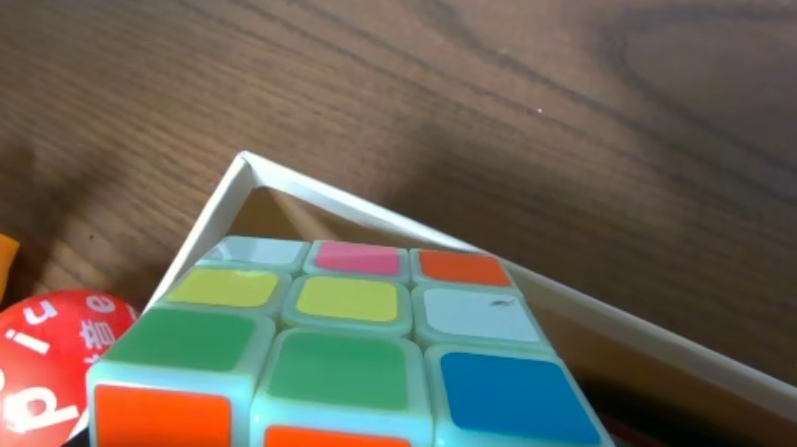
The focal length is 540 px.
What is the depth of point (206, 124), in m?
0.248
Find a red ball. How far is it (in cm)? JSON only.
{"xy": [33, 350], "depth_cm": 16.1}
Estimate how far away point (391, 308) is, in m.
0.082
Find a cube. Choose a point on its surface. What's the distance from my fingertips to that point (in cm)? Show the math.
Where the fingertips would meet: at (332, 428), depth ≈ 9.5 cm
Cube: at (340, 413), depth ≈ 5.8 cm
Ahead = object depth - fingertip depth = 5.8 - 9.5 = -3.7 cm
Right of the fingertips ≈ 0.1 cm
Down from the fingertips ≈ -1.5 cm
Total distance = √(ahead² + right² + down²) = √((-3.7)² + 0.1² + (-1.5)²) = 4.0 cm
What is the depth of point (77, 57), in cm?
27.4
